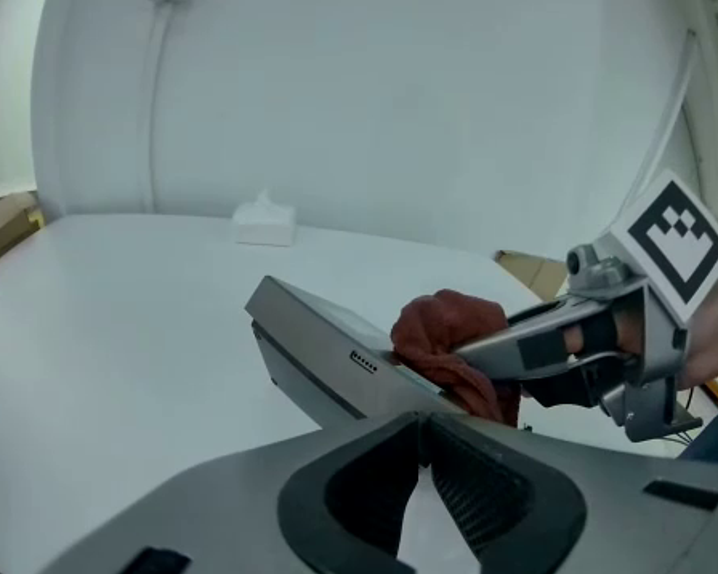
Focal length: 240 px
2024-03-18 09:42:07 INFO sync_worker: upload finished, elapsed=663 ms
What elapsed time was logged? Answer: The logged elapsed time was 663 ms.
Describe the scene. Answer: A gripper holds a reddish-brown cloth against a tilted grey, box-like object above a white table. A white tissue box sits near the back of the table, in front of a pale wall. Another gripper's jaws show at the bottom, and a square black-and-white marker is mounted on the right.
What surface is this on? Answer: A smooth white tabletop.
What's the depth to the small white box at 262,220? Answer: It's 15.7 inches away.
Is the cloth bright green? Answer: No, it's reddish-brown.
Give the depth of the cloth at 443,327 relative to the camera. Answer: The depth is 5.9 inches.
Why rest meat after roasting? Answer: Resting lets the juices settle back through the meat, so less runs out when it's cut.
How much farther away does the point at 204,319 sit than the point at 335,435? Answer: Around 7.3 inches, I think.
